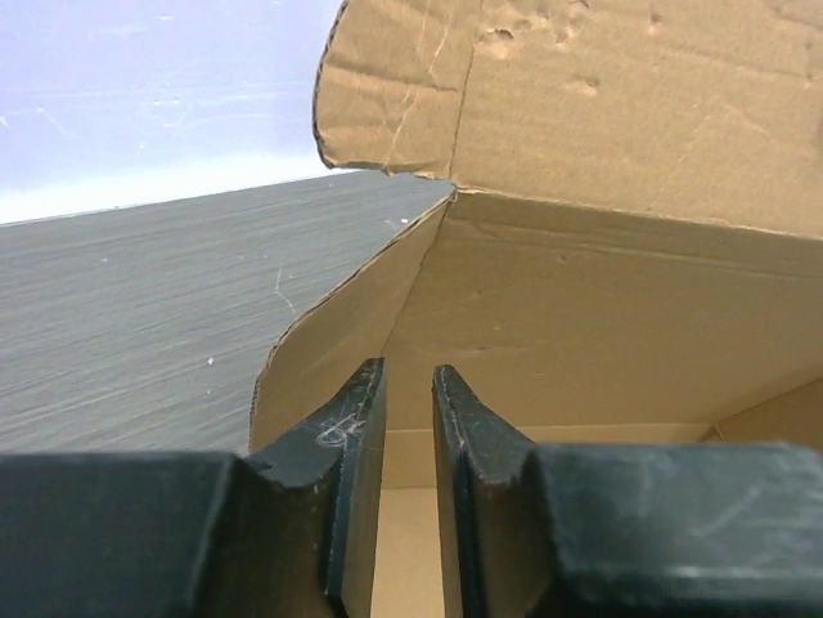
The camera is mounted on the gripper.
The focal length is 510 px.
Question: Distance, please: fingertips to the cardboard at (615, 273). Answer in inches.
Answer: 3

